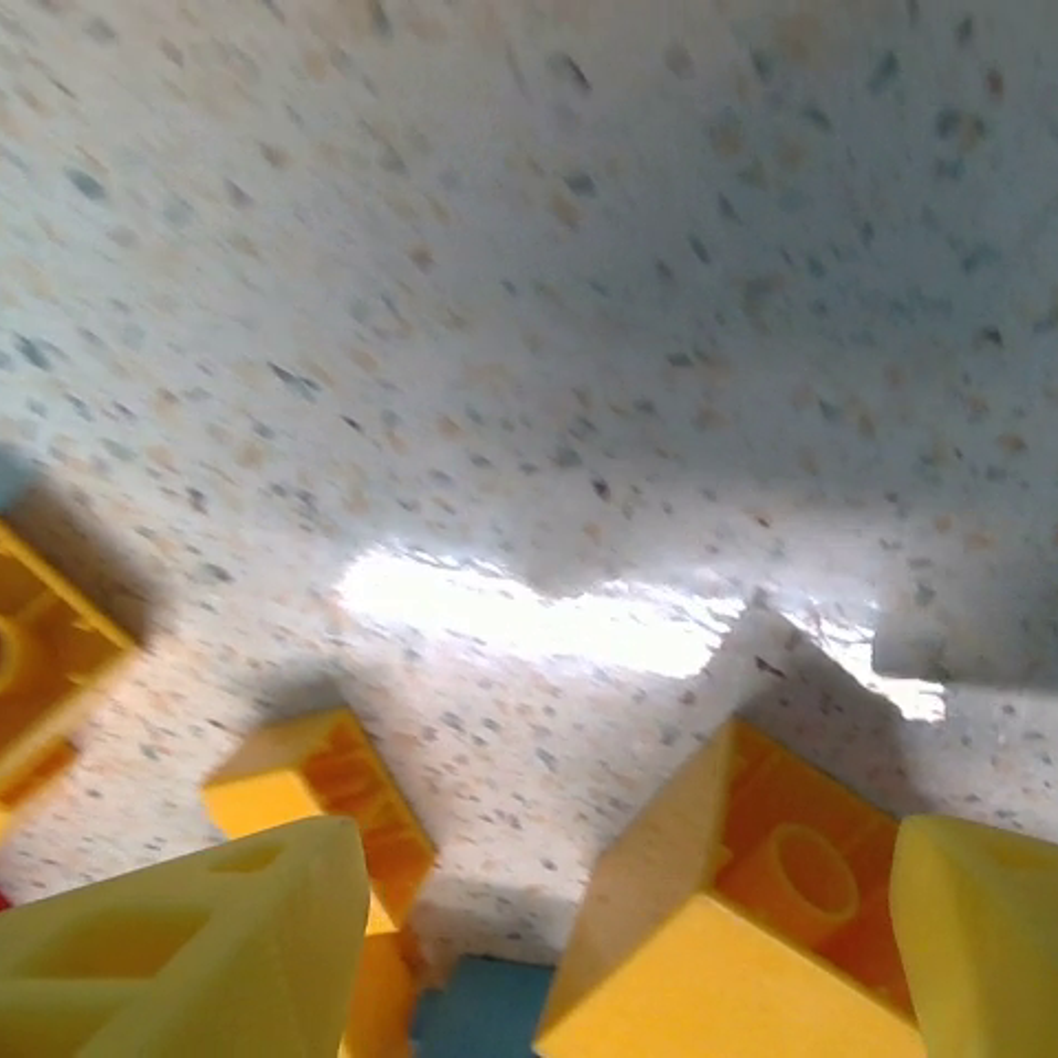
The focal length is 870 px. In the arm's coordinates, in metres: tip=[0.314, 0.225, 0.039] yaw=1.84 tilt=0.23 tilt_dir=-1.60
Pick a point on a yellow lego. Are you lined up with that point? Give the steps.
Yellow lego: pixel (752, 926)
Spot straight below the gripper: (671, 710)
Error right in the picture ≈ 0.014 m
Error up in the picture ≈ -0.005 m
Picture right, in the arm's axes = (cos(yaw), sin(yaw)) = (cos(1.84), sin(1.84)) = (-0.266, 0.964)
Picture up, in the arm's axes = (-sin(yaw), cos(yaw)) = (-0.964, -0.266)
Move = error right × picture right + error up × picture up = 0.014 × (-0.266, 0.964) + (-0.005) × (-0.964, -0.266) = (0.001, 0.015) m
Target = tip + move = (0.314, 0.225) + (0.001, 0.015) = (0.315, 0.240) m
Length of the move = √(0.001² + 0.015²) = 0.015 m
Lined up (within 0.02 m)? 0.015 < 0.02, so yes
